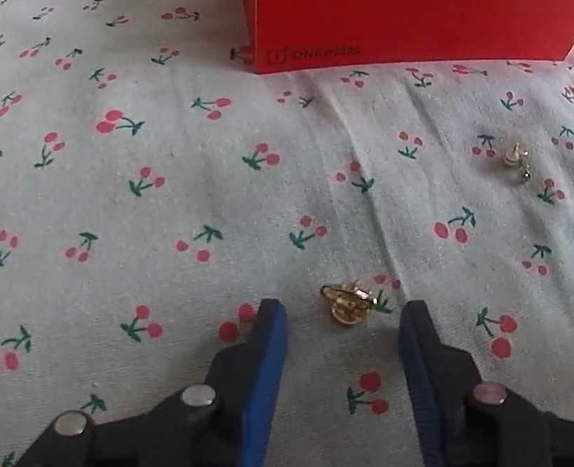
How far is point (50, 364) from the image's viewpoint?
4.43 inches

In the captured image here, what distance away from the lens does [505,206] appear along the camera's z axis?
143mm

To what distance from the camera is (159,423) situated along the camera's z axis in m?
0.07

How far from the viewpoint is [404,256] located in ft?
0.44

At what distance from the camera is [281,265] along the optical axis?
0.13 meters

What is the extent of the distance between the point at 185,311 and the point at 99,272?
0.03 m

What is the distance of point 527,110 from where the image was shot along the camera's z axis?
0.544 feet

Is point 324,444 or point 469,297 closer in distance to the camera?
point 324,444

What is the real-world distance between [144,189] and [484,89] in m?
0.15

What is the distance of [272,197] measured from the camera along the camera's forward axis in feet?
0.46

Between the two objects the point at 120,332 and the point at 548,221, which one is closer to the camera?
the point at 120,332

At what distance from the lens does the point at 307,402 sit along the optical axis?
0.365 ft

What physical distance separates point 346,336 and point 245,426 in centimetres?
5.8

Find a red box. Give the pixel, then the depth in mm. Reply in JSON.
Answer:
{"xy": [416, 11], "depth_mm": 155}

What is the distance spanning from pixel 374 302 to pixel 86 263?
0.09 meters

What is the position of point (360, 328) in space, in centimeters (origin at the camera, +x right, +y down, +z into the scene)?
(2.1, 2.8, 12.2)

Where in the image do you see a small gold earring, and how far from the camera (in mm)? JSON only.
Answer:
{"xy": [347, 303], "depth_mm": 125}

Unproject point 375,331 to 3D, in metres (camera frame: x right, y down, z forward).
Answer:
(0.025, 0.029, 0.121)

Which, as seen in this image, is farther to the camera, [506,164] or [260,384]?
[506,164]
